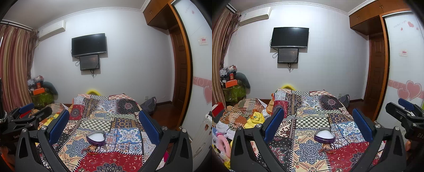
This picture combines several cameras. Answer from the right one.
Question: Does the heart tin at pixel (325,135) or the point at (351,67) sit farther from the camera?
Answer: That's the point at (351,67).

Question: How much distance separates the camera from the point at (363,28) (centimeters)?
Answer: Roughly 143.9 cm.

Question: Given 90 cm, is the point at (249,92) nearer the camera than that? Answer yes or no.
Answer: no

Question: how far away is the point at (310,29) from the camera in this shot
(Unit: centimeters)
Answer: Looks like 140.3 cm.

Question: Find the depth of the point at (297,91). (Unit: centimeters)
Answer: Depth: 102.8 cm.

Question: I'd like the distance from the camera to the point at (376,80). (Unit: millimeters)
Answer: The depth is 1690 mm.

